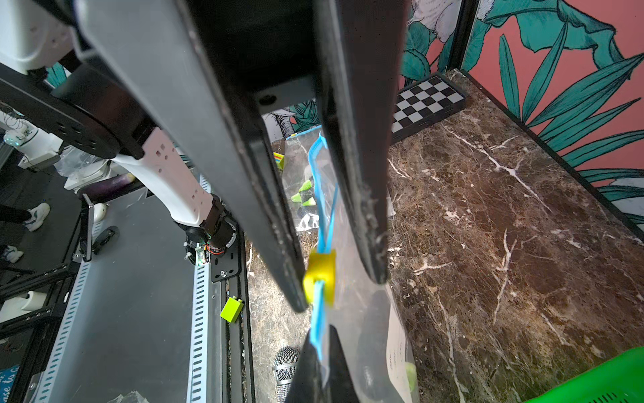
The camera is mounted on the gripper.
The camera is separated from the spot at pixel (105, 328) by 533 mm.
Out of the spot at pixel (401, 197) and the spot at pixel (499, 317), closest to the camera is the spot at pixel (499, 317).
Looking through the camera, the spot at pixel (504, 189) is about 469 mm away.
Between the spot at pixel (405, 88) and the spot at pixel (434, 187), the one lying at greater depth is the spot at pixel (405, 88).
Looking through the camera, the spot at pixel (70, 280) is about 626 mm away.
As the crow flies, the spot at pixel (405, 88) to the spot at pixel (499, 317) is 544 mm.
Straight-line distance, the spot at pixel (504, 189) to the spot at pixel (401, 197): 204 mm.
